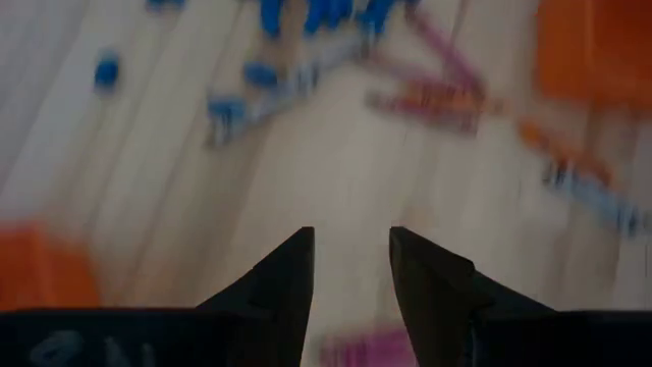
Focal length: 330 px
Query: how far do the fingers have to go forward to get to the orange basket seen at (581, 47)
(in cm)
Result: approximately 14.5 cm
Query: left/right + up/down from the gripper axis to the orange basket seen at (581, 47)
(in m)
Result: right by 0.161 m, up by 0.069 m
